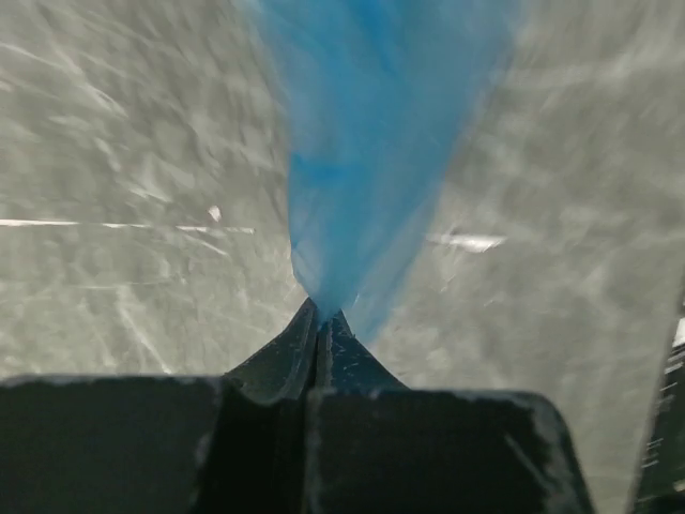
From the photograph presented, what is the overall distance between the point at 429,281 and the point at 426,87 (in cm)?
9.9

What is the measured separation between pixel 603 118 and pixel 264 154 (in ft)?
0.555

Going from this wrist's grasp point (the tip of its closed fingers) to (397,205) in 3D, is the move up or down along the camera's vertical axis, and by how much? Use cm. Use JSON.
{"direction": "up", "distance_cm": 4.6}

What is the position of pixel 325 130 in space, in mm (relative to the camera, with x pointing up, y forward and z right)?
(65, 209, -8)

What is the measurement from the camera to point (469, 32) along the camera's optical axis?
0.645ft

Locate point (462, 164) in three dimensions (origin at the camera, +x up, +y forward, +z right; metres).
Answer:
(0.048, 0.212, 0.062)

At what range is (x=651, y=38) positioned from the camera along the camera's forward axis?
0.195m

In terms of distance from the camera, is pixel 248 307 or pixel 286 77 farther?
pixel 248 307

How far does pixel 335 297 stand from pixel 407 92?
11.1cm

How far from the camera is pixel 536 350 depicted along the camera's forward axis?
0.237m

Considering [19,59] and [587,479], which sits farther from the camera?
[587,479]

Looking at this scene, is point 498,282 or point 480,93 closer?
point 480,93

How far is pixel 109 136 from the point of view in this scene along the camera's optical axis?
21.3cm

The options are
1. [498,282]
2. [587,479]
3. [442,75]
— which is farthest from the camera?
[587,479]

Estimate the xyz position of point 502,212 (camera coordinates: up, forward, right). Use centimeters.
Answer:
(2.5, 21.7, 8.4)

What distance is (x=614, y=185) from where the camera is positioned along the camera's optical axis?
213 mm

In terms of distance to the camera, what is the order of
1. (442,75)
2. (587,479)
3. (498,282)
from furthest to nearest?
(587,479) → (498,282) → (442,75)

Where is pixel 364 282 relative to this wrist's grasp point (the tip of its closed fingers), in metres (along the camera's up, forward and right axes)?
(0.005, 0.080, 0.019)

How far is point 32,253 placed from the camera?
229 mm

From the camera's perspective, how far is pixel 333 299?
0.230 m

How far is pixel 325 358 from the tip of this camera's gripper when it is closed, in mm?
57

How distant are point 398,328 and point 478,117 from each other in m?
0.118

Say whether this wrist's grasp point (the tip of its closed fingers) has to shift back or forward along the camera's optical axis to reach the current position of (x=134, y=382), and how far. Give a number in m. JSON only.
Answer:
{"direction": "back", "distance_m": 0.115}

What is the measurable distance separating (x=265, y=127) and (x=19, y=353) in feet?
0.649

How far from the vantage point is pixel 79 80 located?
206 millimetres

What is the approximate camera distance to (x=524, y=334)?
234 mm

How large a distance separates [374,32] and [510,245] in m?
0.127
